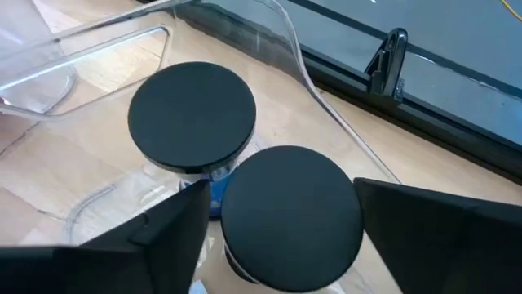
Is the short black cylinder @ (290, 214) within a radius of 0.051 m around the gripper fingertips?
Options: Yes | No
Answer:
Yes
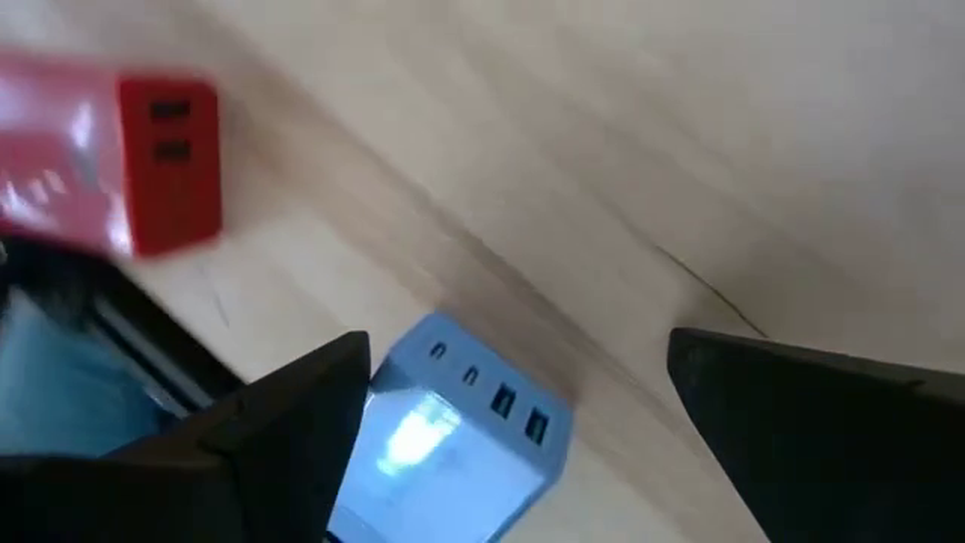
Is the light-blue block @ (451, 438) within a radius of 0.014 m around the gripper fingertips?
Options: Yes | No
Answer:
No
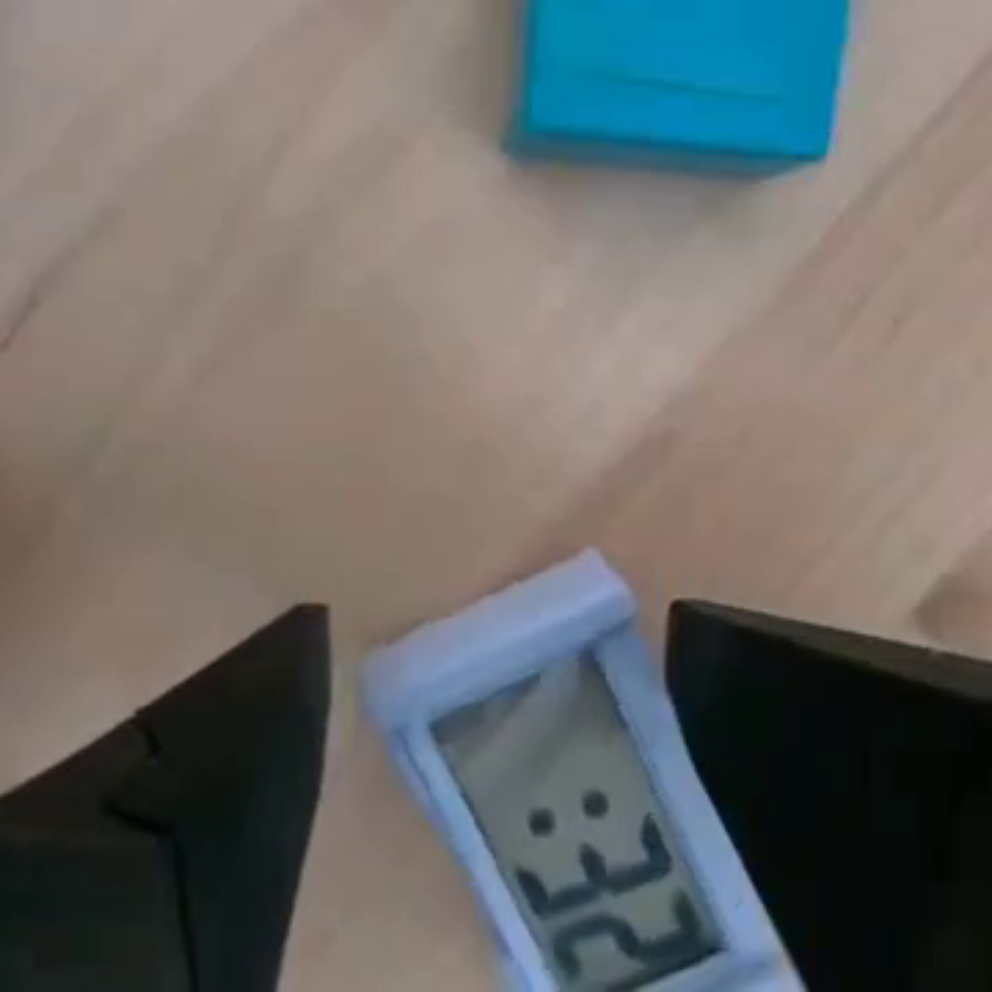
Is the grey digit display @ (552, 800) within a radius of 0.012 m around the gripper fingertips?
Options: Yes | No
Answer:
No
